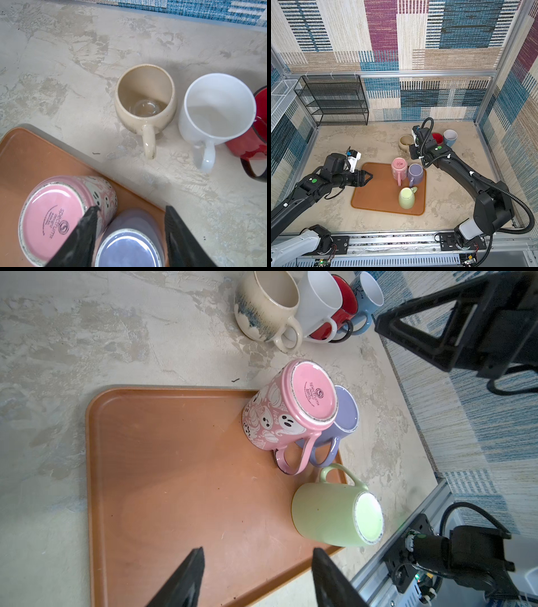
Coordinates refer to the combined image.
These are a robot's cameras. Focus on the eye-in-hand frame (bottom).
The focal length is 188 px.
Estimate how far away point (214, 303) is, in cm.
33.5
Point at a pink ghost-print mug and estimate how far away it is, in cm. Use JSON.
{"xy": [285, 407], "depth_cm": 20.6}
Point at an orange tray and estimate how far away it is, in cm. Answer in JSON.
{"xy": [163, 474], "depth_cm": 23.1}
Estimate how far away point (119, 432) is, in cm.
22.1
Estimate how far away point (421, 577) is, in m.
0.411
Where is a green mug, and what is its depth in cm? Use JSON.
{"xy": [328, 515], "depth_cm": 24.4}
